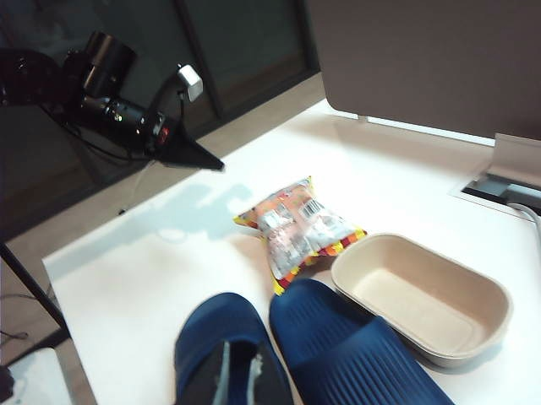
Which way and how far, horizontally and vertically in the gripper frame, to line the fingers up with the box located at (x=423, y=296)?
right: 17.8 centimeters; down: 25.1 centimeters
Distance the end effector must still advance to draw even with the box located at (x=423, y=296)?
27.0 centimeters
